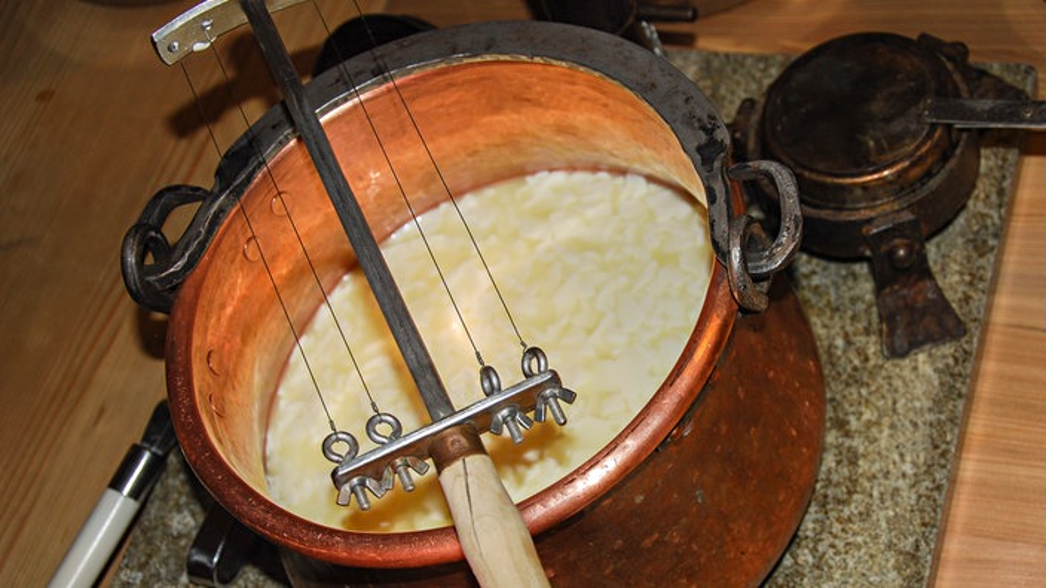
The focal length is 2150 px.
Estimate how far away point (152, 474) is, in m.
1.328
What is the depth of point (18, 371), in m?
1.418
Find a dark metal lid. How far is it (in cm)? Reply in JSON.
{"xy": [859, 119], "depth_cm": 127.1}
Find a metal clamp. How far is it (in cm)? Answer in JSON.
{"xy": [421, 440], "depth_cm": 98.2}
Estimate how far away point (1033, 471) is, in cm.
123.0
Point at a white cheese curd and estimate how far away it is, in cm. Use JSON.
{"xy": [560, 305], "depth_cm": 120.6}
